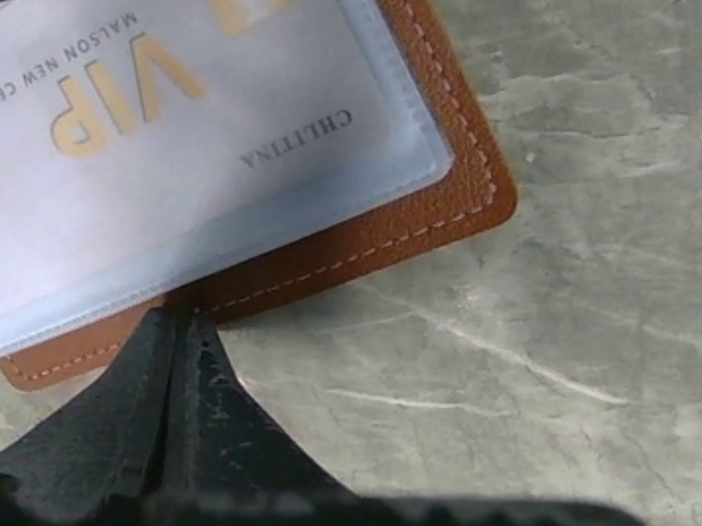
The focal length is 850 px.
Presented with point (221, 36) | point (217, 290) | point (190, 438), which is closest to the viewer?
point (190, 438)

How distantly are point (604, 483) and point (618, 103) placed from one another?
2.75 inches

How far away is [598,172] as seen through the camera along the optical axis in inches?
5.17

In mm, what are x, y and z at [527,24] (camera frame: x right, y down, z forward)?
(24, -33, 122)

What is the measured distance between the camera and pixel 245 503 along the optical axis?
0.034 m

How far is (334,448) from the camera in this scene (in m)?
0.164

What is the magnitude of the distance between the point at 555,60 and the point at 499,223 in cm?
2.6

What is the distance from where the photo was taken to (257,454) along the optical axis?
0.278 ft

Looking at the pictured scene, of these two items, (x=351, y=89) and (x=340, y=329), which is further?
(x=340, y=329)

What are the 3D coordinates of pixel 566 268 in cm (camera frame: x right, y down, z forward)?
(3.3, 0.1, 14.0)

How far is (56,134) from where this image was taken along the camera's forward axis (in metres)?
0.129

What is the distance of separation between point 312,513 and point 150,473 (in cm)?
4.9

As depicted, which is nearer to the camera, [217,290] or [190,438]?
[190,438]

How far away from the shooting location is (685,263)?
0.448ft

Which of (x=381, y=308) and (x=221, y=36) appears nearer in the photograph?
(x=221, y=36)

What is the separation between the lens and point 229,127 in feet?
0.416

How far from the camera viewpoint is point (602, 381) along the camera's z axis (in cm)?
14.9

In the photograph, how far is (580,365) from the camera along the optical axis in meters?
0.148

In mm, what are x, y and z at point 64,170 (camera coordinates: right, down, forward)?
(-46, -15, 132)

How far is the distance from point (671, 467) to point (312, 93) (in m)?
0.090

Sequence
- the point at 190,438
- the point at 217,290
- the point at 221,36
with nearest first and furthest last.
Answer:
the point at 190,438
the point at 221,36
the point at 217,290

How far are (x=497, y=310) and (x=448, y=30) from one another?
0.047 metres

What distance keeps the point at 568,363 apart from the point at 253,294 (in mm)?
53
